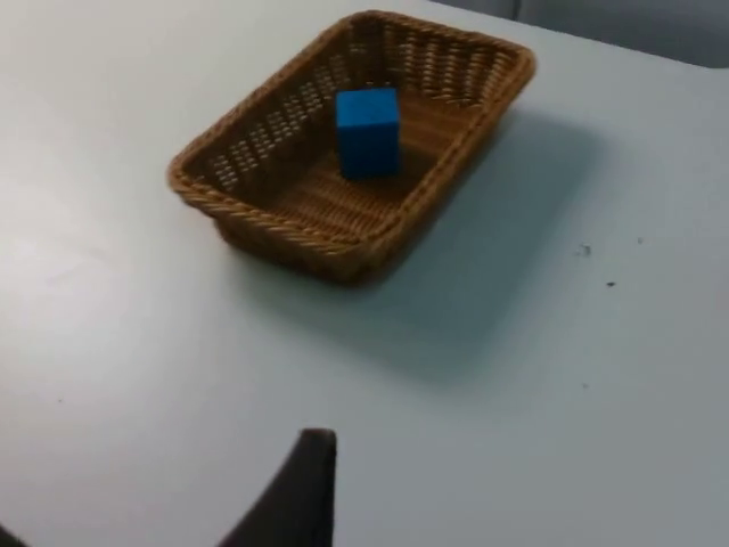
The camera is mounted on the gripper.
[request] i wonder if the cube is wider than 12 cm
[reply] No
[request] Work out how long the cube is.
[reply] About 7.2 cm
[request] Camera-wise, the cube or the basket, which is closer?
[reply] The basket
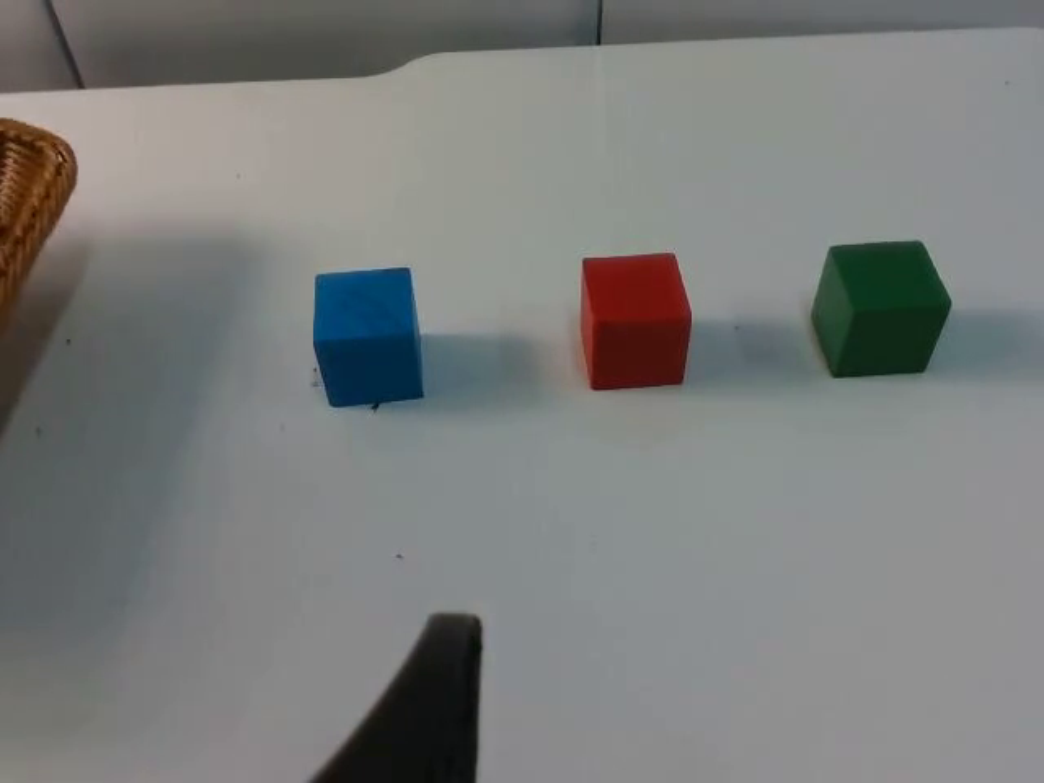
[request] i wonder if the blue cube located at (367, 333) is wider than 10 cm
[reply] No
